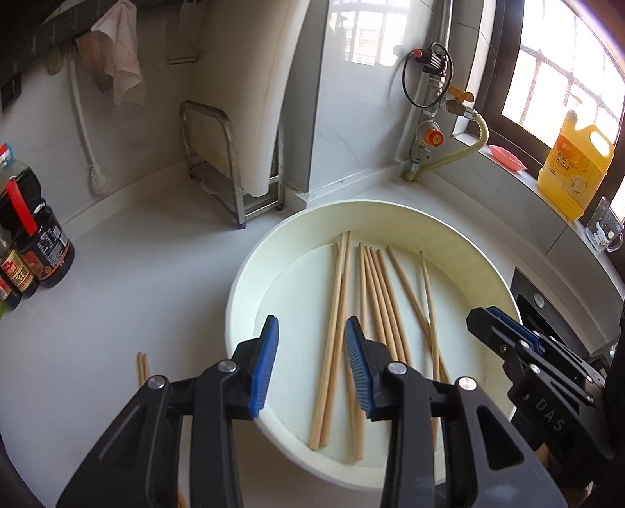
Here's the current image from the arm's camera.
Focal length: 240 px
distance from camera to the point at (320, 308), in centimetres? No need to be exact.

About 24 centimetres.

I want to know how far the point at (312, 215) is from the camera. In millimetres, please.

About 254 millimetres.

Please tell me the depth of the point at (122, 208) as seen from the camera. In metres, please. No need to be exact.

About 0.35 metres.

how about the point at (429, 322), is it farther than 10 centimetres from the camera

Yes.

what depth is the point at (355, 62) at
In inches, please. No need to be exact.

About 9 inches.

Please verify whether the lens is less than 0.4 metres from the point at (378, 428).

Yes.

